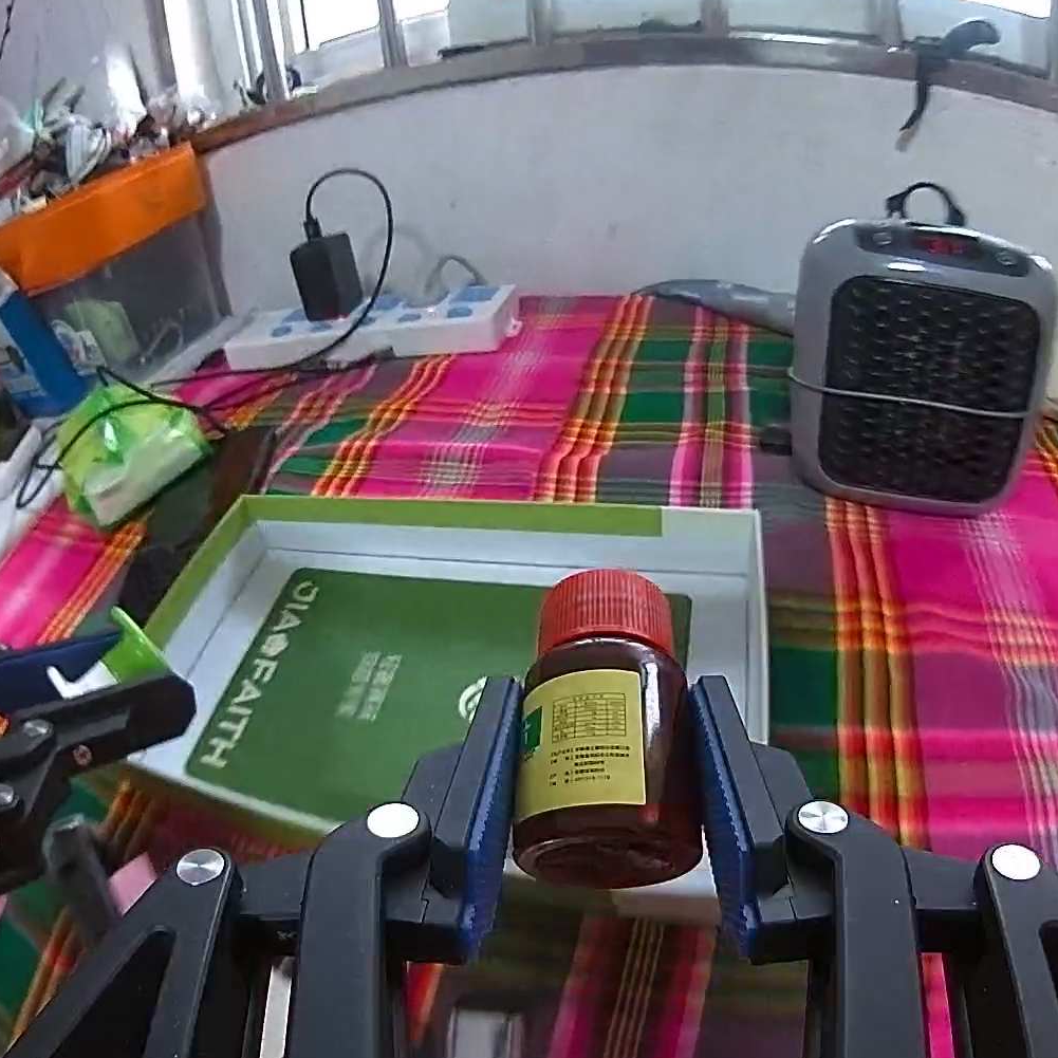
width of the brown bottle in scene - 0.028 m
